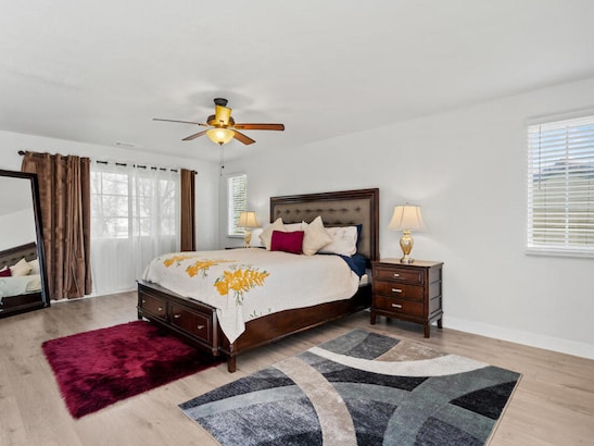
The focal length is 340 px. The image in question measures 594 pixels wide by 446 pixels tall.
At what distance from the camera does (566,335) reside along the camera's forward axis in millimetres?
3175

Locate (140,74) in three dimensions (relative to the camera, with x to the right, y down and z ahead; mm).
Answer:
(-1294, -1225, 2748)

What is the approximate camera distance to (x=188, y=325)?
308 centimetres

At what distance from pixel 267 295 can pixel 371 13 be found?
7.36ft

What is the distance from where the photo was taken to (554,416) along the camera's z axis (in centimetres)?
216

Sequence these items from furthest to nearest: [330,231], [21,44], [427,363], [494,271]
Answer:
[330,231] → [494,271] → [427,363] → [21,44]

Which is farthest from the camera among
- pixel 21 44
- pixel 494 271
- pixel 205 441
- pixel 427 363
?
pixel 494 271

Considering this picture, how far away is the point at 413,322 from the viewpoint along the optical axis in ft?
12.1

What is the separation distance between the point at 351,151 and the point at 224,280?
276 cm

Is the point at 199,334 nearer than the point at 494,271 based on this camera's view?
Yes

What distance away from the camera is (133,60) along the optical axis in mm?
2515

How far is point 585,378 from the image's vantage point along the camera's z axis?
2.68 meters

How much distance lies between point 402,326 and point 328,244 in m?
1.29

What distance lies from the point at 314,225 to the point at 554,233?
2485mm

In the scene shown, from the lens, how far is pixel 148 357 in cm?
291

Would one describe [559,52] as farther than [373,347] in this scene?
No

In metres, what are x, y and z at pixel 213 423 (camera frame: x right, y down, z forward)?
(-0.50, 1.19, 2.00)

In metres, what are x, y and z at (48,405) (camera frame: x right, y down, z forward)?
(-1.63, 1.19, 2.16)

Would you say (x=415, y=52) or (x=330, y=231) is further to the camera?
(x=330, y=231)

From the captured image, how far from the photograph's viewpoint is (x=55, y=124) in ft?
13.4

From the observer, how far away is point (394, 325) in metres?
3.92

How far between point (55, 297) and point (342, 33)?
5.08 metres

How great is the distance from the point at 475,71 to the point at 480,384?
8.01 ft
